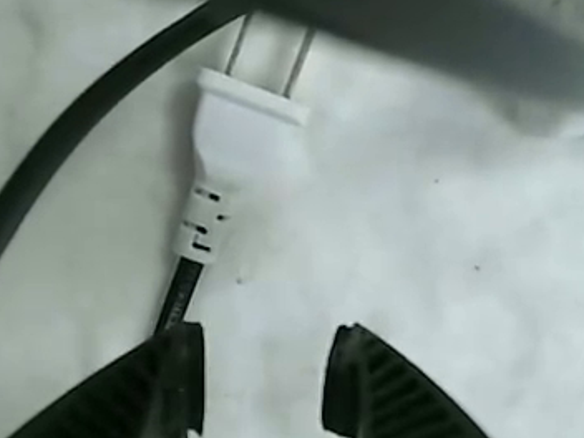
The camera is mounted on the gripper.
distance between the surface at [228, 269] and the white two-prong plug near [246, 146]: 3 centimetres.
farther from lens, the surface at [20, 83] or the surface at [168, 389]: The surface at [20, 83].
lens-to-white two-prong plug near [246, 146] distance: 15 centimetres.
